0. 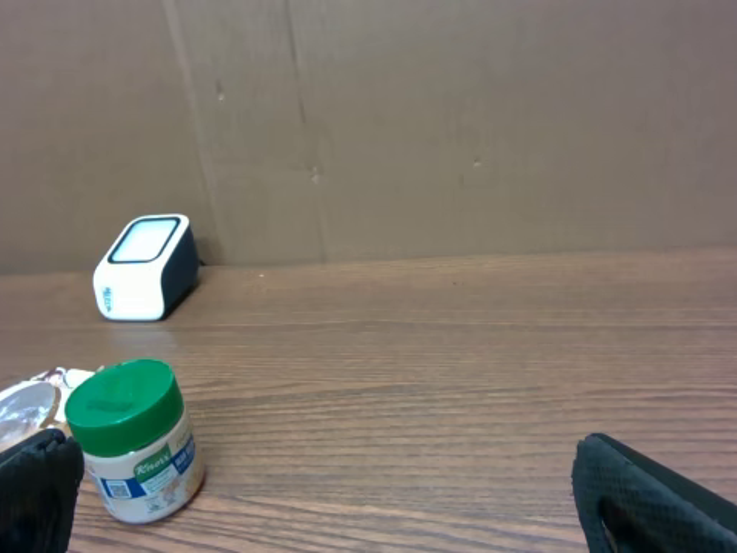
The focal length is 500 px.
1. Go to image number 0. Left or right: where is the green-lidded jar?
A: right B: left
B: left
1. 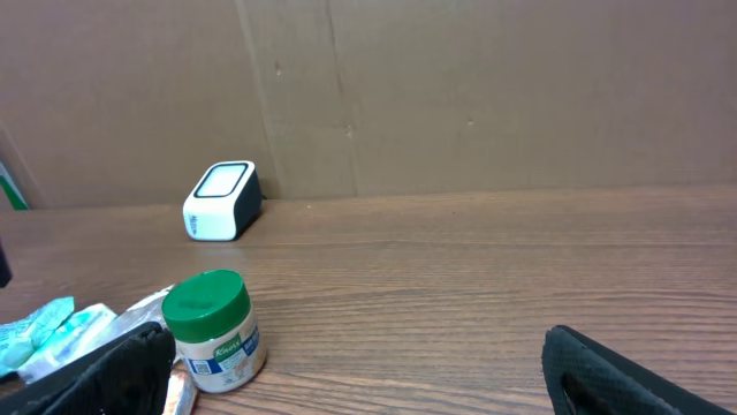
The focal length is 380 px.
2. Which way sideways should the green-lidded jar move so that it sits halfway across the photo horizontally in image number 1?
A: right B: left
A: right
